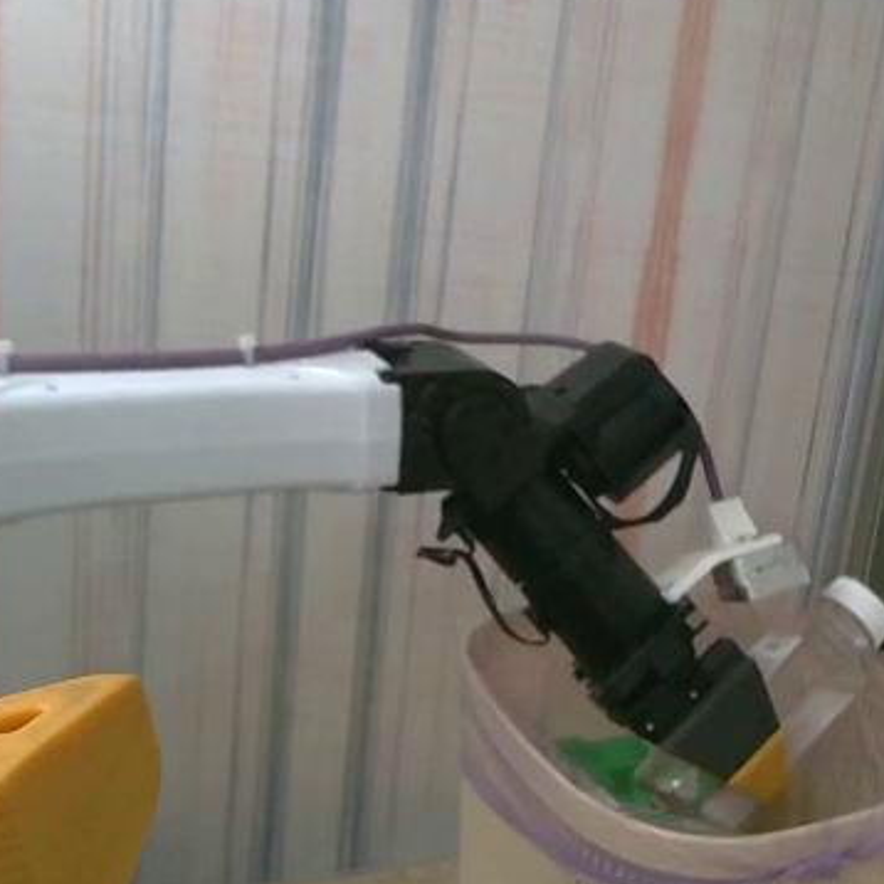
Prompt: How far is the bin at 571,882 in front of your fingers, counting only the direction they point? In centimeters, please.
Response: 22.9 centimetres or so.

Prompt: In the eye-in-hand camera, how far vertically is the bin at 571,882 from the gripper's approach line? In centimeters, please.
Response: Shift 34.6 centimetres down to line up.

